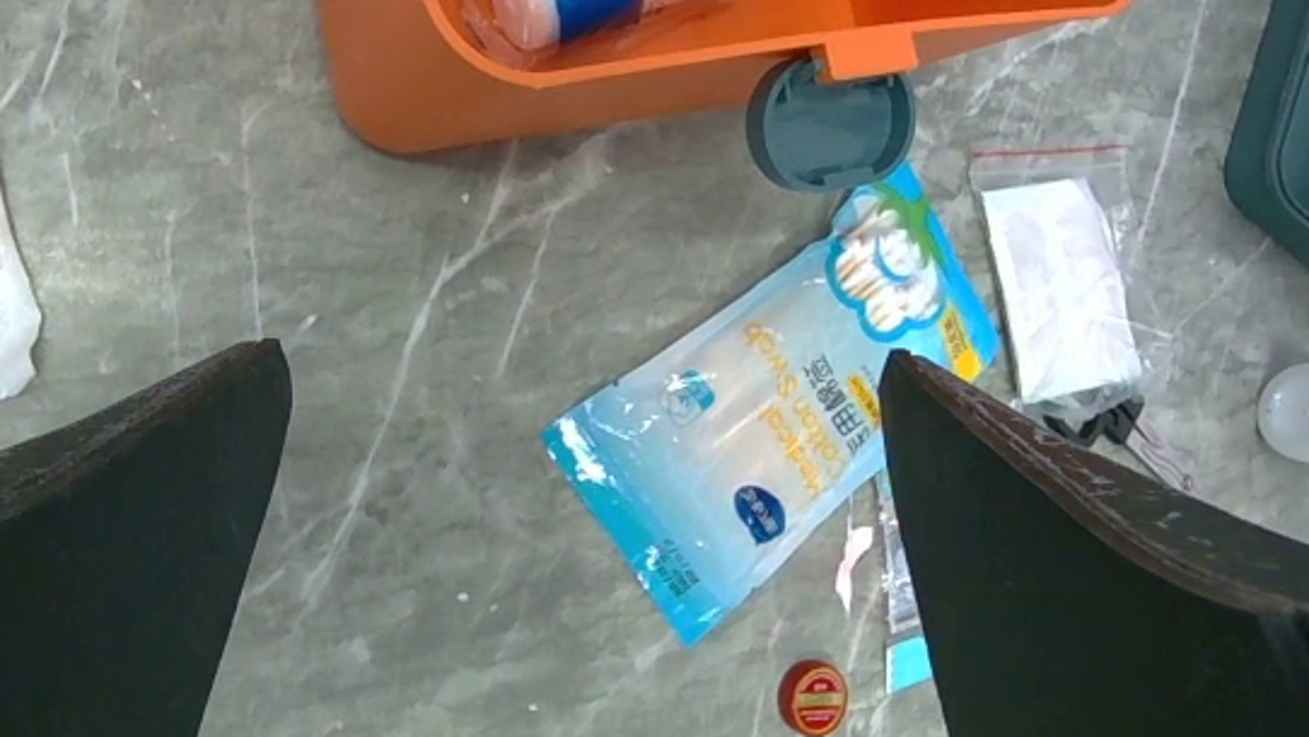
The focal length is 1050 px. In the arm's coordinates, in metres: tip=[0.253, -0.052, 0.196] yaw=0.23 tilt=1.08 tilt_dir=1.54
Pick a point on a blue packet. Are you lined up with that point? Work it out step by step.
Blue packet: pixel (720, 448)
Where the gripper would land if lowered vertically: (332, 378)
Offset right in the image ≈ 0.130 m
Offset up in the image ≈ -0.022 m
Image right, in the arm's axes = (cos(yaw), sin(yaw)) = (cos(0.23), sin(0.23)) = (0.974, 0.228)
Image up, in the arm's axes = (-sin(yaw), cos(yaw)) = (-0.228, 0.974)
Move = offset right × image right + offset up × image up = 0.130 × (0.974, 0.228) + (-0.022) × (-0.228, 0.974) = (0.132, 0.008) m
Goal = tip + move = (0.253, -0.052) + (0.132, 0.008) = (0.385, -0.044) m
Length of the move = √(0.132² + 0.008²) = 0.132 m
Lined up (within 0.02 m)? 0.132 ≥ 0.02, so no
